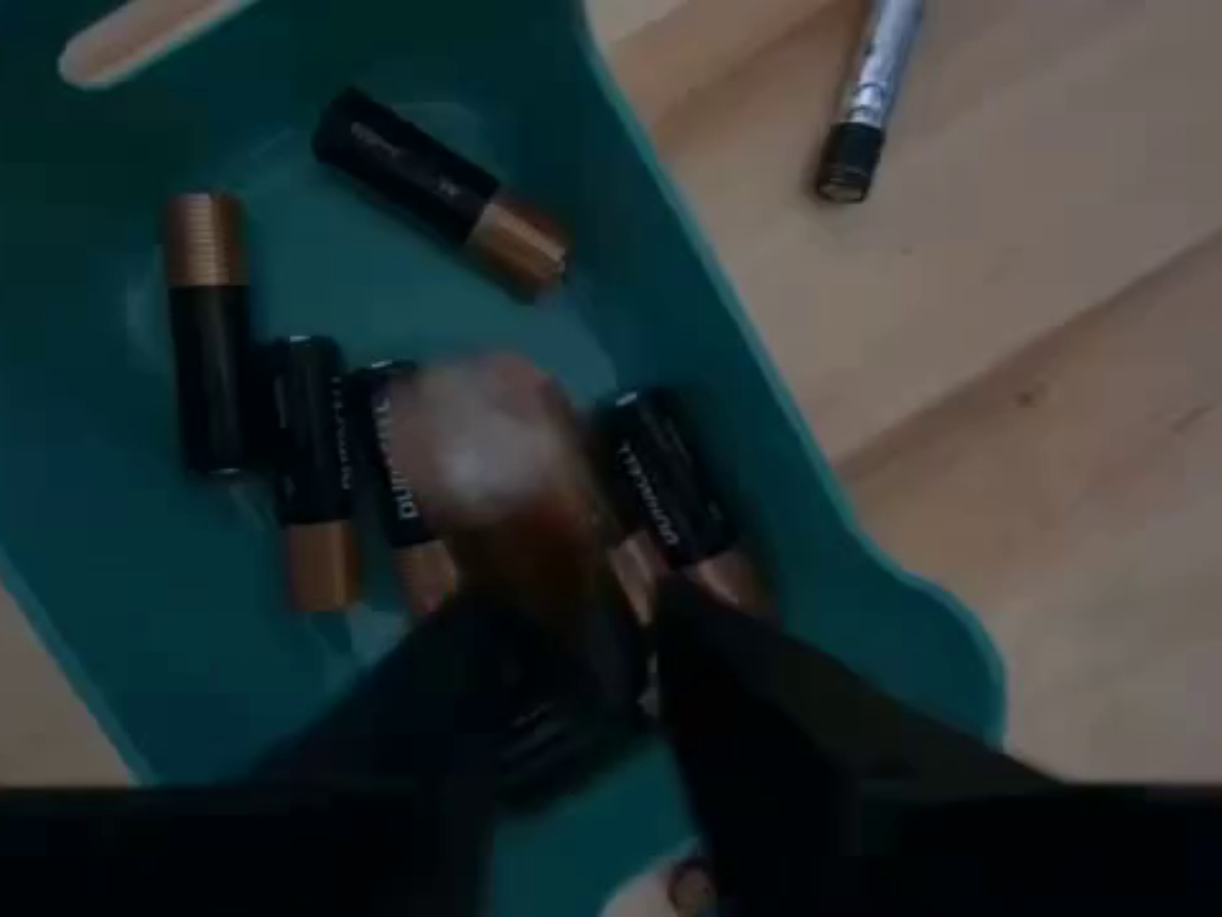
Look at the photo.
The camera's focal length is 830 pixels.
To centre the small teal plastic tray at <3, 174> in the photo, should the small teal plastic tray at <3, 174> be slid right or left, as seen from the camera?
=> right
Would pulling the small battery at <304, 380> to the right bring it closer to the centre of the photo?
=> yes
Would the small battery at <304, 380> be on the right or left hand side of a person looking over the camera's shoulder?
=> left
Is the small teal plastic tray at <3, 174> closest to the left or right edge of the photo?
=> left
